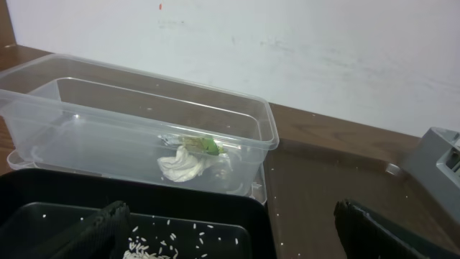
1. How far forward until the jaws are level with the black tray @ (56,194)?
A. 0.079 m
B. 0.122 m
B
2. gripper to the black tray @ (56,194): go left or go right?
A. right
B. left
B
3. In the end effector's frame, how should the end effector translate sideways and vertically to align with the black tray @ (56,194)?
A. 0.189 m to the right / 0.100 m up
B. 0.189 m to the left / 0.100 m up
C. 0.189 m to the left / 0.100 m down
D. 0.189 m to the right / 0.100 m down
C
